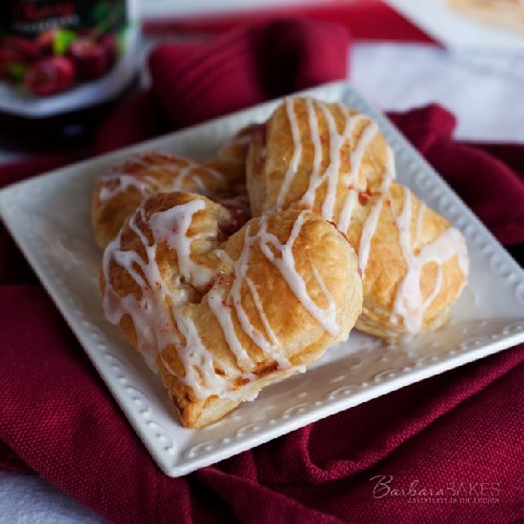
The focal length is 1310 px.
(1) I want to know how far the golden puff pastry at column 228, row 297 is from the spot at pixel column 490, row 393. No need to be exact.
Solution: approx 4in
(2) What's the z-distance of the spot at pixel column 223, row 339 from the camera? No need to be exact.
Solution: Estimated at 17in.
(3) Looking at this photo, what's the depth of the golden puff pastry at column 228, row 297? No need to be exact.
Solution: Roughly 17in.
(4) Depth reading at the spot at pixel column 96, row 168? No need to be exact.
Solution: It's 21in away.
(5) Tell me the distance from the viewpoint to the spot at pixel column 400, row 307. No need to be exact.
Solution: It's roughly 18in from the lens.
